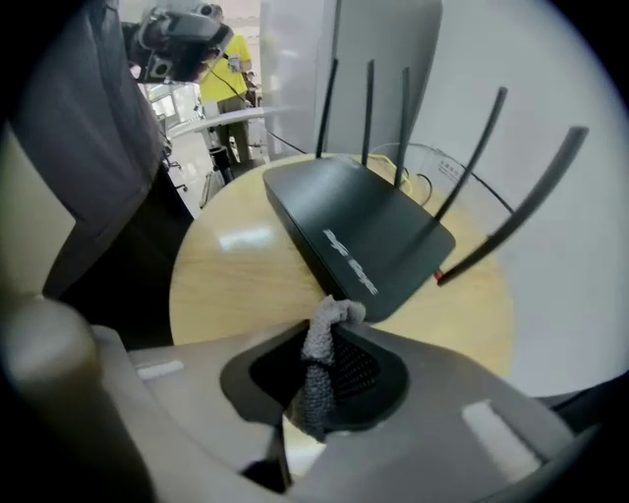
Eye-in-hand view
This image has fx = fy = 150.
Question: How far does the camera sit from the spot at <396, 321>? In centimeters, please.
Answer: Looks like 13 cm.

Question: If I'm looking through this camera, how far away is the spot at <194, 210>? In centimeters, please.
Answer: It's about 127 cm away.

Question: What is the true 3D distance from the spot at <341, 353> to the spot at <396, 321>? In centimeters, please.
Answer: Close to 9 cm.

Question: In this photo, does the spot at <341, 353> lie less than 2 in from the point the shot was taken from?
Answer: No.

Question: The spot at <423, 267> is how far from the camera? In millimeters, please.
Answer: 123 mm from the camera.

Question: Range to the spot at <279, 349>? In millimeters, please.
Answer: I'd say 68 mm.

